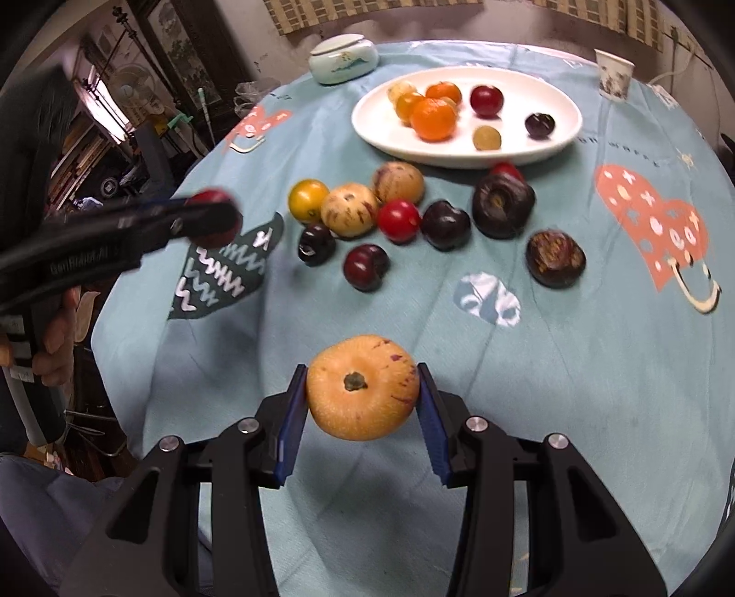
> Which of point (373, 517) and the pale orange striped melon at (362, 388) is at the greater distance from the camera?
Point (373, 517).
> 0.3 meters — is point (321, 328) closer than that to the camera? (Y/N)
Y.
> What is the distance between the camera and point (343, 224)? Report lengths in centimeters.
20.2 centimeters.
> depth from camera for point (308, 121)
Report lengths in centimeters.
35.0 centimeters.
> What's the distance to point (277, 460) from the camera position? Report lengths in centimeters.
6.4 centimeters.
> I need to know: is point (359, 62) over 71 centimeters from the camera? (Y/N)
N.
